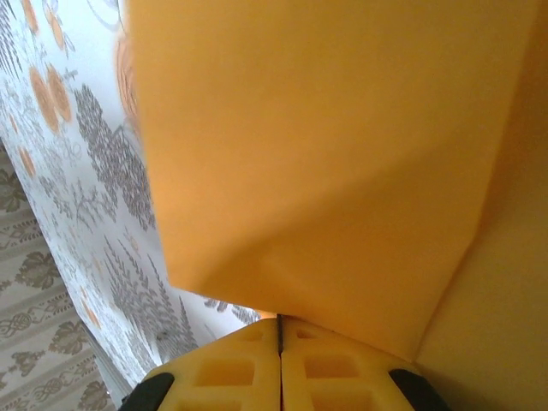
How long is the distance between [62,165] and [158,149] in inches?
6.72

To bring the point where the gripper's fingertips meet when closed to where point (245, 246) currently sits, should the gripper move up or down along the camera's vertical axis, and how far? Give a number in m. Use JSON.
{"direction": "up", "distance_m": 0.025}

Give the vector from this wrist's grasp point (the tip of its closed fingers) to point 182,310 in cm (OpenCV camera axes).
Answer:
(-4.5, 1.3, 6.2)

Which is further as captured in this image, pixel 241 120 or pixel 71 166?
pixel 71 166

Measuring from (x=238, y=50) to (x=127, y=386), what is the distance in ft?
1.616

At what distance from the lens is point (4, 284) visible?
52.2 centimetres

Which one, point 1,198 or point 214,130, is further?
point 1,198

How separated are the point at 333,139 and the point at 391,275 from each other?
0.090 feet

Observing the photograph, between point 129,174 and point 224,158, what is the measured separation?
76mm

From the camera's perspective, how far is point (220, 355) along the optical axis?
70mm

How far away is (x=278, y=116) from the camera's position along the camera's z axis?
0.222 feet

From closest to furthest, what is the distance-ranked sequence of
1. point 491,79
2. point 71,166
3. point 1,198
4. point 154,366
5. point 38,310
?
point 491,79 < point 71,166 < point 154,366 < point 1,198 < point 38,310

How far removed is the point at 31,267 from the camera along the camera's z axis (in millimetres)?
544

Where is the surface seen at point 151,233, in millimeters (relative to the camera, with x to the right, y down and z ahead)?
(-56, 13, 149)

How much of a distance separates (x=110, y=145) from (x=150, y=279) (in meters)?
0.072

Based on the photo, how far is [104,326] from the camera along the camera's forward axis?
37.4 cm

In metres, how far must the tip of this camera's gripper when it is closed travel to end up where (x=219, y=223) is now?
0.035

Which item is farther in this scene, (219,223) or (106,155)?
(106,155)

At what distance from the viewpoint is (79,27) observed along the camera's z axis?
12.7 centimetres

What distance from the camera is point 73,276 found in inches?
16.70

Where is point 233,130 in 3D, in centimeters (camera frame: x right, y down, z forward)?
(-1.0, -1.8, 7.9)

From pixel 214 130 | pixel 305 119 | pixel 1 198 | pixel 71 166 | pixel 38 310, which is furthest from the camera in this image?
pixel 38 310

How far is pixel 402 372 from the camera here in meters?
0.061

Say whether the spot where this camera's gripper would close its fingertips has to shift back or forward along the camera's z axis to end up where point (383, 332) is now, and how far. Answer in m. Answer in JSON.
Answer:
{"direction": "back", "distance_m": 0.025}

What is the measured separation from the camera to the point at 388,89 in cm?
5.1

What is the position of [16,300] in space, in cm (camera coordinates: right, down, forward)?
(-42.2, 15.4, 53.6)

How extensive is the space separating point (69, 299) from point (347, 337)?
658 millimetres
